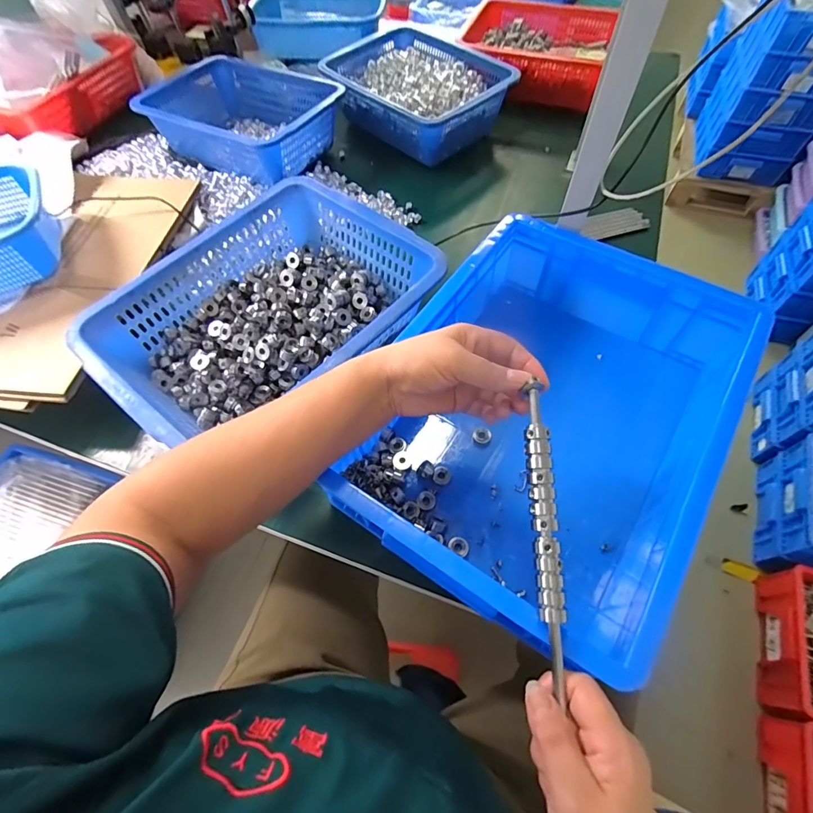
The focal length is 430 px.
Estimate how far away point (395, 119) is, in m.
0.740
